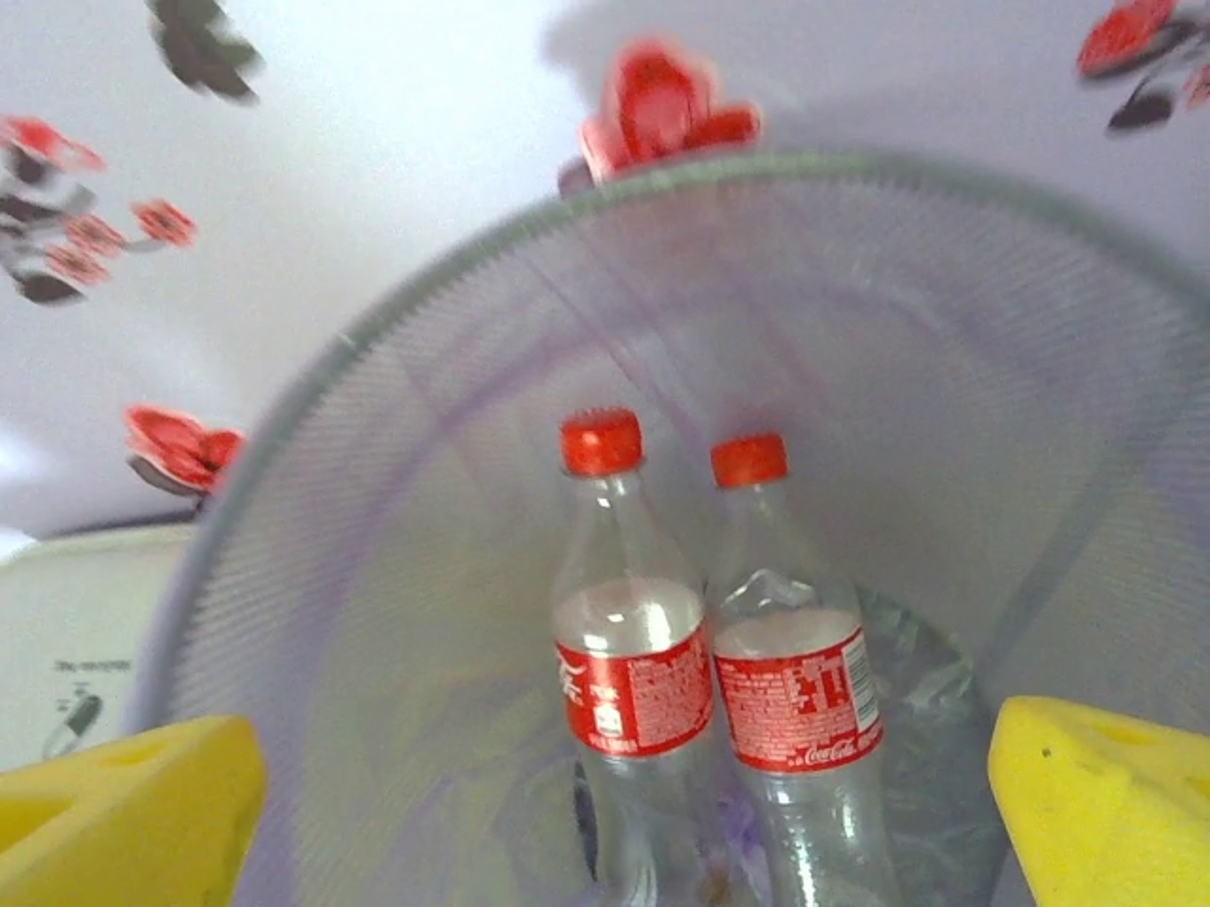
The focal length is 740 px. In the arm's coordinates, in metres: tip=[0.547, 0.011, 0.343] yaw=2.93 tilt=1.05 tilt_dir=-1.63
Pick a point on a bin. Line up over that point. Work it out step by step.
Bin: at (380, 567)
Going straight down, the gripper lands at: (798, 886)
Error right in the image ≈ -0.108 m
Error up in the image ≈ 0.084 m
Image right, in the arm's axes = (cos(yaw), sin(yaw)) = (cos(2.93), sin(2.93)) = (-0.978, 0.210)
Image up, in the arm's axes = (-sin(yaw), cos(yaw)) = (-0.210, -0.978)
Move = error right × image right + error up × image up = -0.108 × (-0.978, 0.210) + 0.084 × (-0.210, -0.978) = (0.088, -0.105) m
Target = tip + move = (0.547, 0.011) + (0.088, -0.105) = (0.635, -0.094) m
Length of the move = √(0.088² + (-0.105)²) = 0.137 m
Already lined up (within 0.02 m)? 0.137 ≥ 0.02, so no
